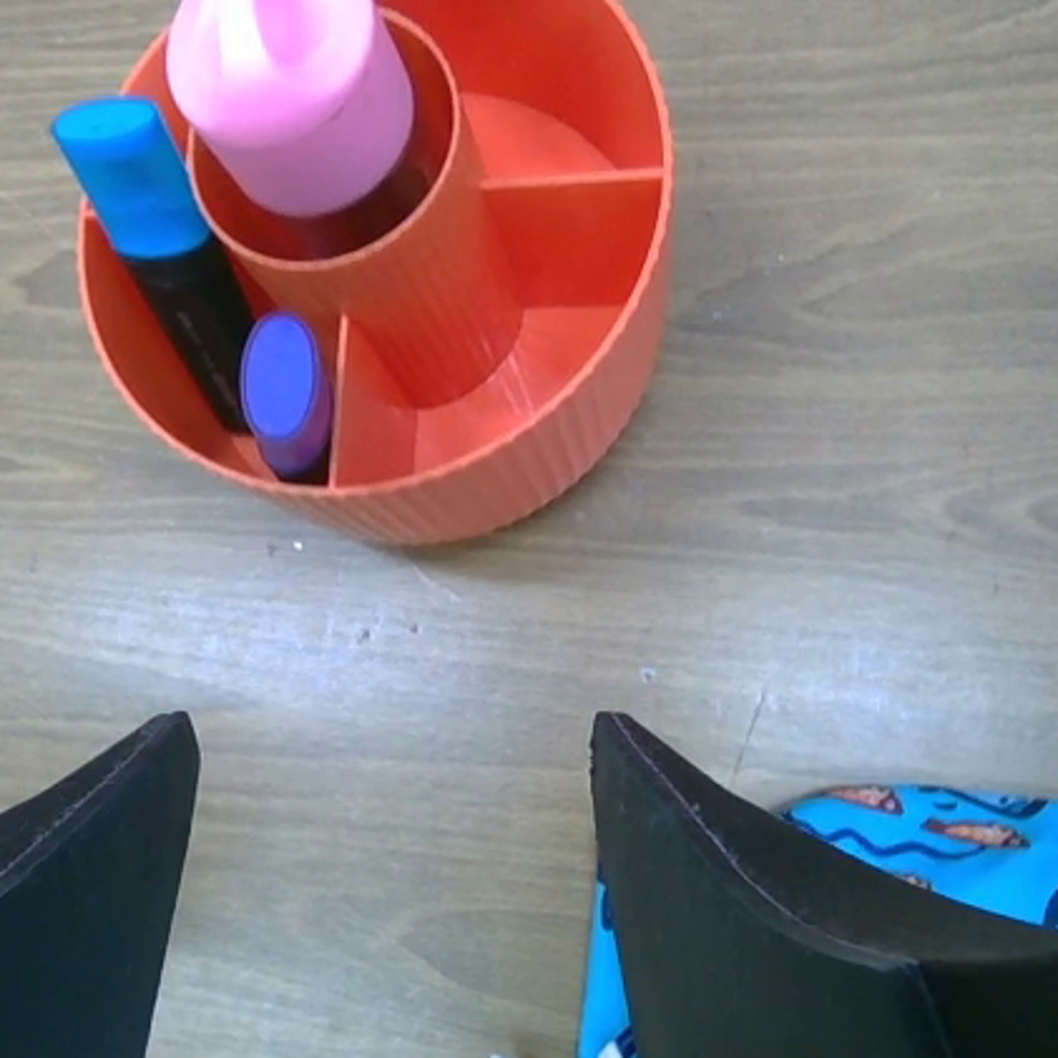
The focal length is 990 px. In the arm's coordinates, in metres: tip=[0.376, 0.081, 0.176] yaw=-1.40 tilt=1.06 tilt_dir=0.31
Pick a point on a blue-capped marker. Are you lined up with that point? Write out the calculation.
Blue-capped marker: at (124, 157)
Where the gripper would land if lowered straight down: (538, 760)
Gap right in the image ≈ -0.069 m
Gap up in the image ≈ 0.129 m
Image right, in the arm's axes = (cos(yaw), sin(yaw)) = (cos(-1.40), sin(-1.40)) = (0.170, -0.985)
Image up, in the arm's axes = (-sin(yaw), cos(yaw)) = (0.985, 0.170)
Move = gap right × image right + gap up × image up = -0.069 × (0.170, -0.985) + 0.129 × (0.985, 0.170) = (0.115, 0.090) m
Goal = tip + move = (0.376, 0.081) + (0.115, 0.090) = (0.491, 0.171) m
Length of the move = √(0.115² + 0.090²) = 0.146 m
Lined up (within 0.02 m)? 0.146 ≥ 0.02, so no
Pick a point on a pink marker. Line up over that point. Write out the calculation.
Pink marker: at (297, 94)
Where the gripper would land if lowered straight down: (538, 760)
Gap right in the image ≈ -0.019 m
Gap up in the image ≈ 0.115 m
Image right, in the arm's axes = (cos(yaw), sin(yaw)) = (cos(-1.40), sin(-1.40)) = (0.170, -0.985)
Image up, in the arm's axes = (-sin(yaw), cos(yaw)) = (0.985, 0.170)
Move = gap right × image right + gap up × image up = -0.019 × (0.170, -0.985) + 0.115 × (0.985, 0.170) = (0.110, 0.038) m
Goal = tip + move = (0.376, 0.081) + (0.110, 0.038) = (0.486, 0.119) m
Length of the move = √(0.110² + 0.038²) = 0.116 m
Already lined up (within 0.02 m)? 0.116 ≥ 0.02, so no
